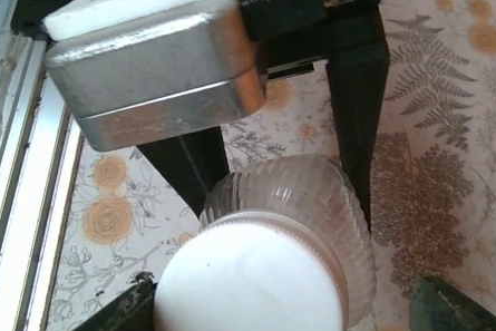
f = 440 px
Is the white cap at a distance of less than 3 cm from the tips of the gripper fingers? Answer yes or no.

yes

